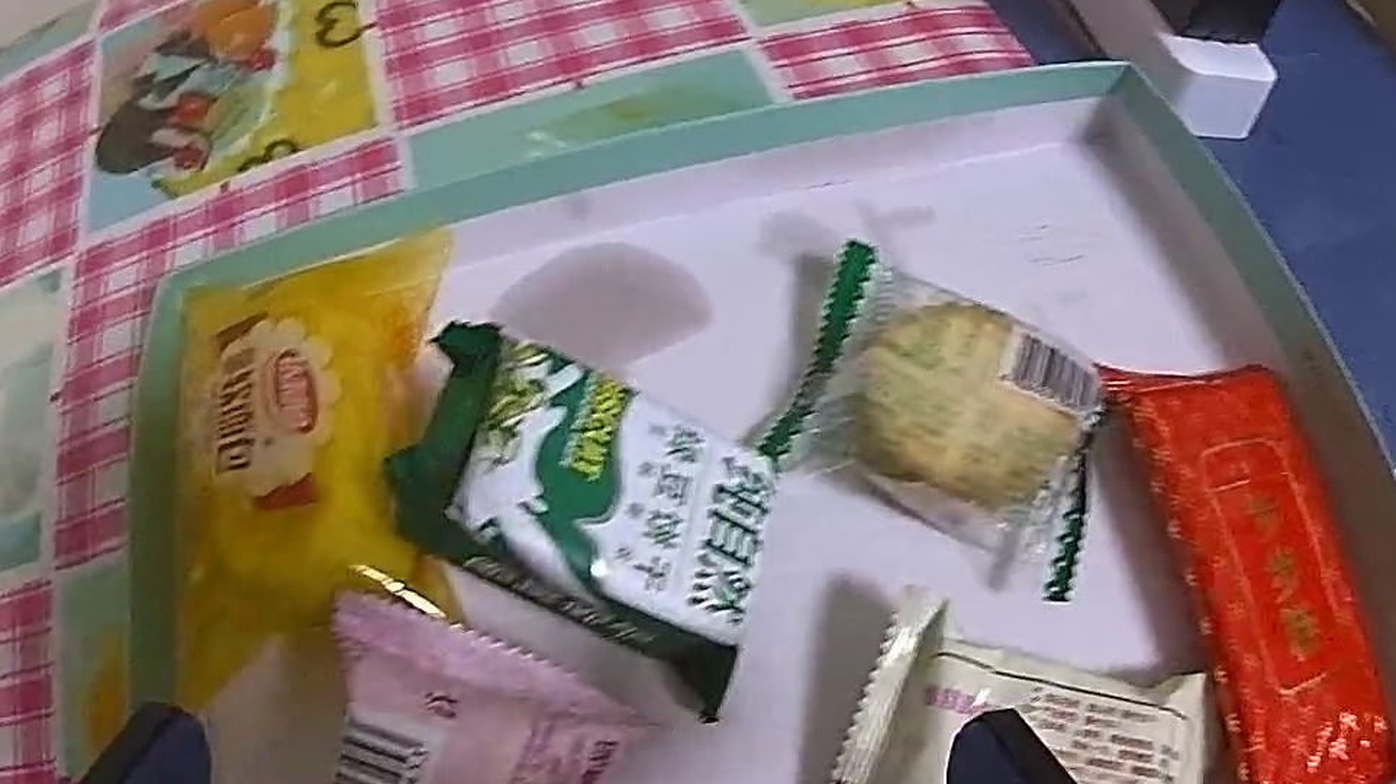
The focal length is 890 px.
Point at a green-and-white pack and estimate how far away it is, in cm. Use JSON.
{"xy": [615, 503], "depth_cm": 16.3}
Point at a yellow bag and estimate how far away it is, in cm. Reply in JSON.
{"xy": [281, 431], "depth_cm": 17.5}
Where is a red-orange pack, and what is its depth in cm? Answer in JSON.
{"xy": [1260, 576], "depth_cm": 15.6}
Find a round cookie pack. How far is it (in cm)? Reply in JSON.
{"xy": [956, 416], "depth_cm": 17.9}
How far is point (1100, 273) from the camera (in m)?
0.213
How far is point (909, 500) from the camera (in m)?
0.184
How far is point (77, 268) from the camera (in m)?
0.278
